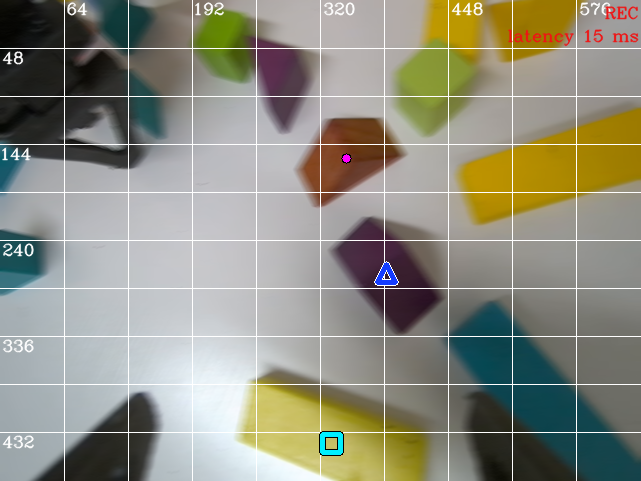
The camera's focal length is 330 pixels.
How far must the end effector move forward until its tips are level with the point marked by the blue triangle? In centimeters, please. ~7.3cm.
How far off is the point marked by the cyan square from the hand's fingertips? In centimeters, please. ~8.3cm.
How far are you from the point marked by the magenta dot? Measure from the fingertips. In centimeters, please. ~12.0cm.
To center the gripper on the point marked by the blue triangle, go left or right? Right.
